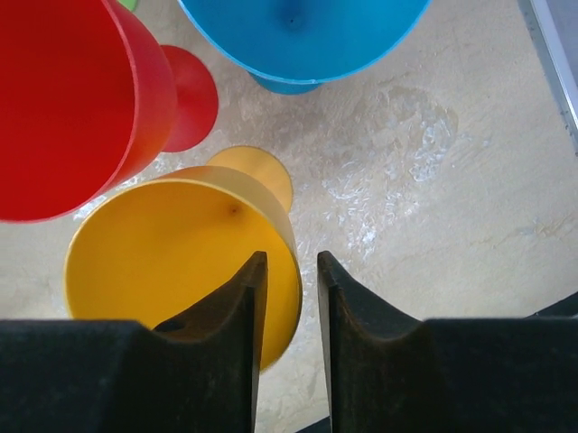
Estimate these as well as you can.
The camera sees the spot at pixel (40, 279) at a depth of 12 inches.
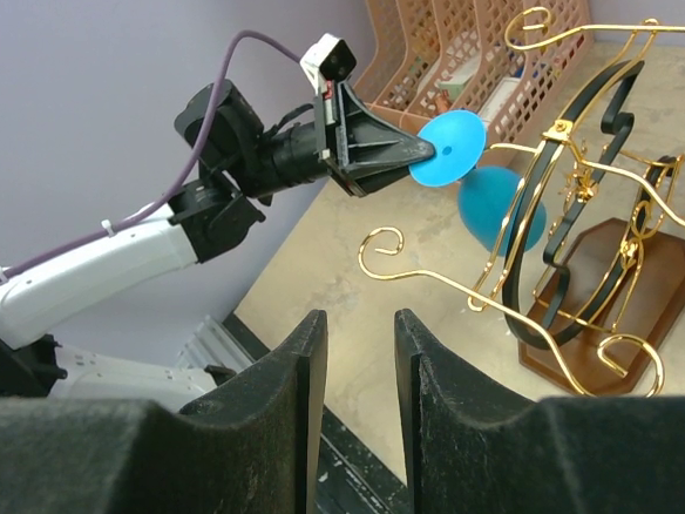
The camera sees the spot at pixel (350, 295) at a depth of 30 inches.
